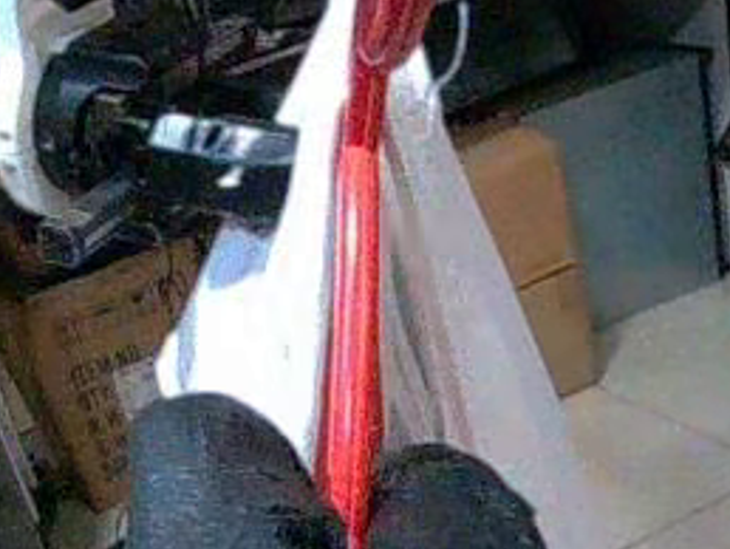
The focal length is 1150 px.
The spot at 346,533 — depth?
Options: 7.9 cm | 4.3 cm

7.9 cm

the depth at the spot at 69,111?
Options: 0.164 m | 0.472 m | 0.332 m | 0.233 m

0.332 m

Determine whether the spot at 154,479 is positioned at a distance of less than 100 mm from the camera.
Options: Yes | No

Yes

